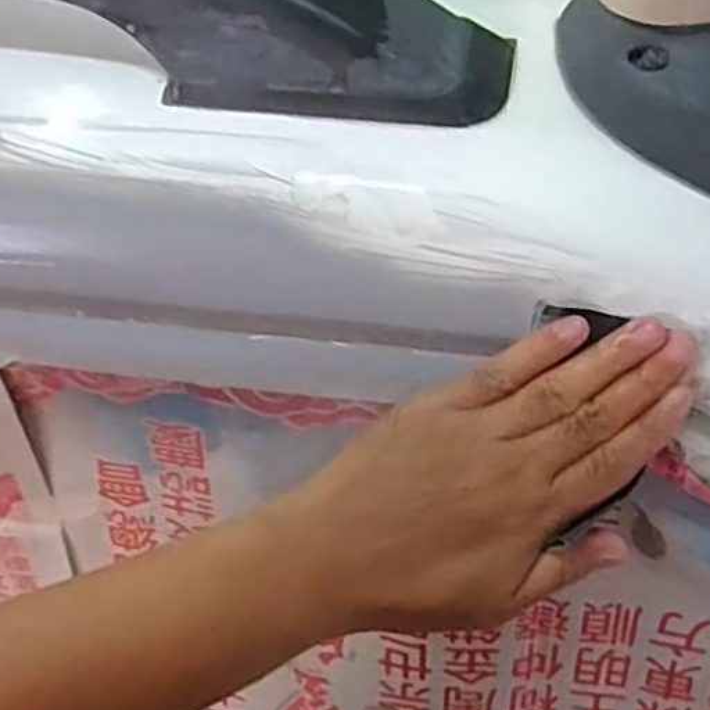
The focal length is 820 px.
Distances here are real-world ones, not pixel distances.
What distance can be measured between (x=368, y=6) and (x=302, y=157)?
0.072 meters

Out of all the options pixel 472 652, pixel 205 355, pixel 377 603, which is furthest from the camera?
pixel 472 652

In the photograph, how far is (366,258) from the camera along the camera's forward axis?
363mm

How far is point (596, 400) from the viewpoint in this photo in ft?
1.087

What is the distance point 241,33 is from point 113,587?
233 millimetres

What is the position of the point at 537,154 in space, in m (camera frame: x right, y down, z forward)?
(0.079, -0.087, 0.350)

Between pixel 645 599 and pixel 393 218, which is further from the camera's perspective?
pixel 645 599

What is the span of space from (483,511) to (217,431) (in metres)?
0.160

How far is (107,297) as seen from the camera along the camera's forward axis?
40.6cm

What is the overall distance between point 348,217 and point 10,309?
6.81 inches

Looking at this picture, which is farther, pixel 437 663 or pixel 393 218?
pixel 437 663

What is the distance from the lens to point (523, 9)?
1.302 feet

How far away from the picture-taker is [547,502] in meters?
0.326

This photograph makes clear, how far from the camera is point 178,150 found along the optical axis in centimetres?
38.1

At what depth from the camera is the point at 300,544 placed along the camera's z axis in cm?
32.4

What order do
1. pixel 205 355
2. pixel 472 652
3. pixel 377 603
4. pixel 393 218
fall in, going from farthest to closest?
pixel 472 652
pixel 205 355
pixel 393 218
pixel 377 603

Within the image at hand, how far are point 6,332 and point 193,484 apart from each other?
11.7 centimetres

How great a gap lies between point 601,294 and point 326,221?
0.401ft

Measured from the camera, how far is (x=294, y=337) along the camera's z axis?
1.271 feet

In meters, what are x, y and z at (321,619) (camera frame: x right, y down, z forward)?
(-0.012, 0.101, 0.321)

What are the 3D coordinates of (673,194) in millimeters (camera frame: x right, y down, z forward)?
(134, -68, 330)

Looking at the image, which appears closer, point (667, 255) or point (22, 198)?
point (667, 255)

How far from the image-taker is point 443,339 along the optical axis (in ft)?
1.200
